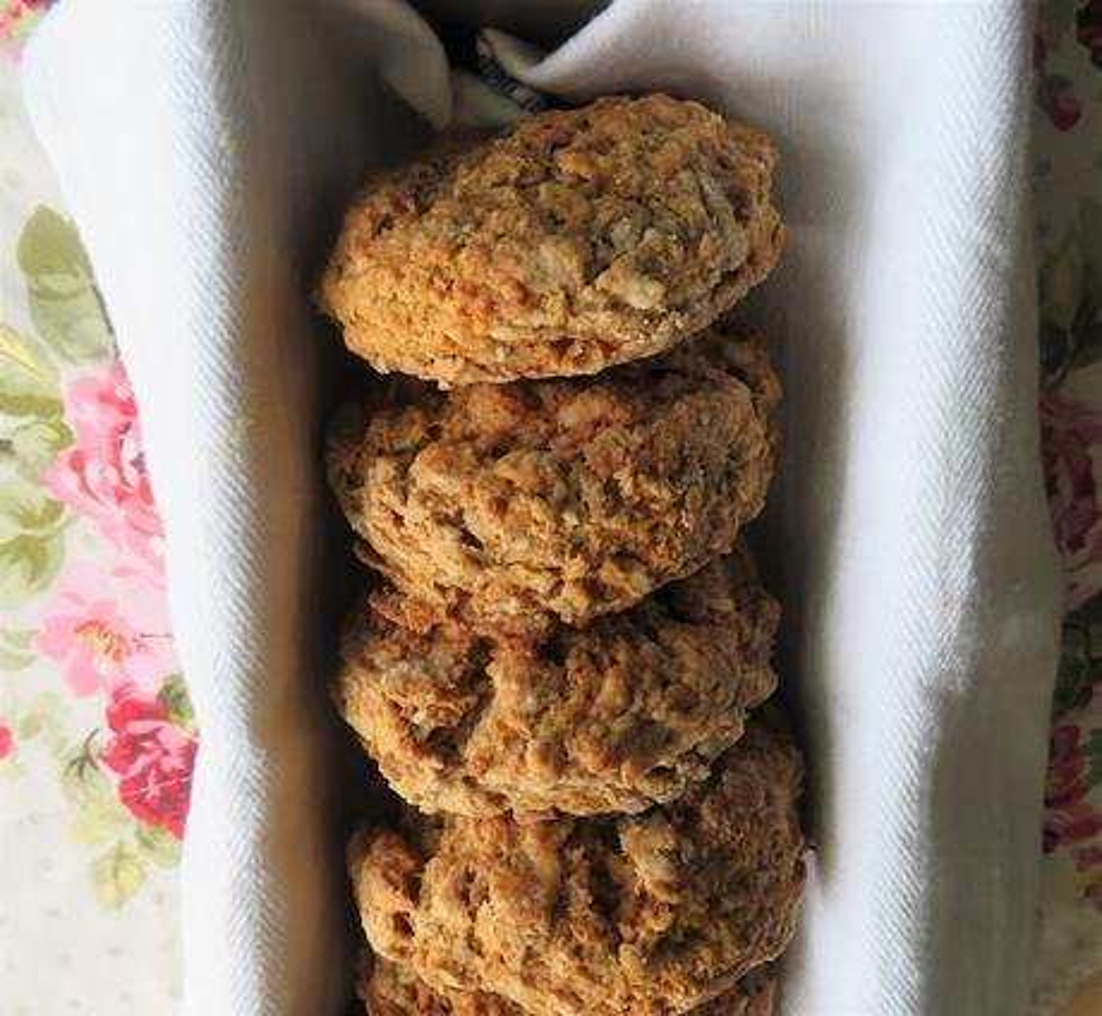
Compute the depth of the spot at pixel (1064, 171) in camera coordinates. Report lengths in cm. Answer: 36.4 centimetres.
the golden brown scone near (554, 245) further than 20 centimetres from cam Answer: Yes.
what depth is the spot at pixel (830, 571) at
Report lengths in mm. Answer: 365 millimetres.
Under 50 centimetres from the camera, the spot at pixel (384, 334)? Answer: Yes.
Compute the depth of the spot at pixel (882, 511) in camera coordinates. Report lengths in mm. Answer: 349 millimetres.
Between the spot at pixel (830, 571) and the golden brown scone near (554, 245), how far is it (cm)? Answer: 9.1 centimetres.
